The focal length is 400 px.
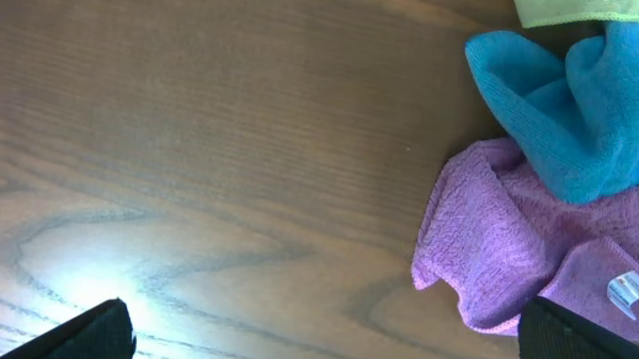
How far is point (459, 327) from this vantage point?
28.4cm

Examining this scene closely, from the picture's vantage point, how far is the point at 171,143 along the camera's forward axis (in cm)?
27.3

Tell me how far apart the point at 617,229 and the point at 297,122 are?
24.0 cm

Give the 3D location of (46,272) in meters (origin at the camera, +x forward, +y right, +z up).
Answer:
(0.260, -0.180, -0.061)

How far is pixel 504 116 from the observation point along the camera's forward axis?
0.268 metres

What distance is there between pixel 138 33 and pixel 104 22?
0.080 ft

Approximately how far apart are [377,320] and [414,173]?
0.351 feet

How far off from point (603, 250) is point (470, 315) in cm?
10.4

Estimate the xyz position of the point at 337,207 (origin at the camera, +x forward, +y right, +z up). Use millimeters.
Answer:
(282, 13, -19)

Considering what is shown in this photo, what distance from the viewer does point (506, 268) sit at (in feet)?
0.924

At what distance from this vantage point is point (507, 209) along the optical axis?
266 millimetres

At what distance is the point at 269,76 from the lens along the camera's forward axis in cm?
28.3

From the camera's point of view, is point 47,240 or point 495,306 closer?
point 47,240

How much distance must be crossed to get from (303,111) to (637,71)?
209 millimetres

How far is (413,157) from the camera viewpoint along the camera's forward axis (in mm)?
289

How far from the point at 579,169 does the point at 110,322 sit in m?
0.250

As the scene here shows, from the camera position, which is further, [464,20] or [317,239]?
[464,20]

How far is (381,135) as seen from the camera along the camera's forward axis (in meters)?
0.288

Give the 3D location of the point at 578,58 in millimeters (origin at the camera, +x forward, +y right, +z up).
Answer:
(265, 173, 81)

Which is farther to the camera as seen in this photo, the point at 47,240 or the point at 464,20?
the point at 464,20

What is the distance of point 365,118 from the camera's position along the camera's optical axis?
0.945 ft
